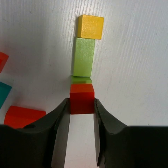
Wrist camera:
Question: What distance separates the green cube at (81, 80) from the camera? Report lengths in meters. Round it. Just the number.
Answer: 0.18

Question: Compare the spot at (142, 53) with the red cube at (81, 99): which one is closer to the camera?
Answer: red cube at (81, 99)

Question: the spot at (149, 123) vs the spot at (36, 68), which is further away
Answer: spot at (149, 123)

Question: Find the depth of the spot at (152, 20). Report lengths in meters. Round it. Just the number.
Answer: 0.19

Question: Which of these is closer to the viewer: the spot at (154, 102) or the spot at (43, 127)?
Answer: spot at (43, 127)

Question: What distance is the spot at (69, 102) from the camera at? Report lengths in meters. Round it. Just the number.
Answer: 0.14

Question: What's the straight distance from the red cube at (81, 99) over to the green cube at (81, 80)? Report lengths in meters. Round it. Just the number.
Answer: 0.04

